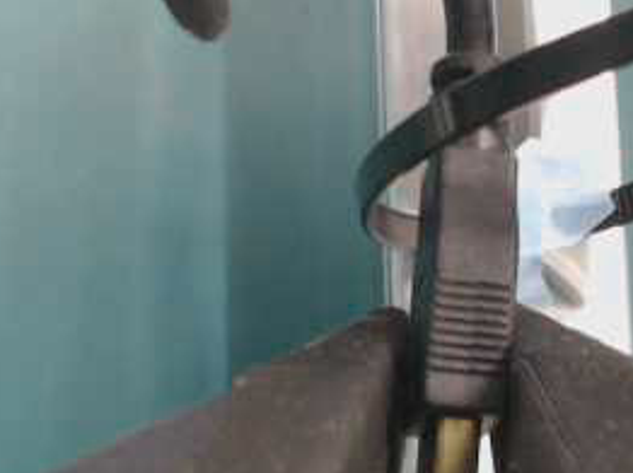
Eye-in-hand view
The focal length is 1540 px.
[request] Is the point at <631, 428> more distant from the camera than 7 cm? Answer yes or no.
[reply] yes
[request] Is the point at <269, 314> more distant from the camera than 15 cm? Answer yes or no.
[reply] yes
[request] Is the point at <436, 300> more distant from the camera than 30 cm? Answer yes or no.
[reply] no
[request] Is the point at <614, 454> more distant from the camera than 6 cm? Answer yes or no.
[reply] yes
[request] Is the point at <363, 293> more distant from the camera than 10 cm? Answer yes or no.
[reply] yes
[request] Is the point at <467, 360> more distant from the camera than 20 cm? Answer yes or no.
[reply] no
